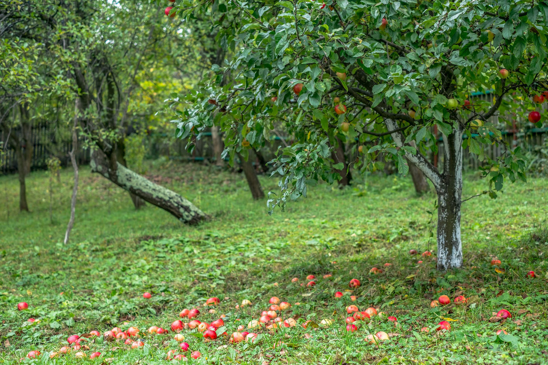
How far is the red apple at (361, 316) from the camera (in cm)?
322.7
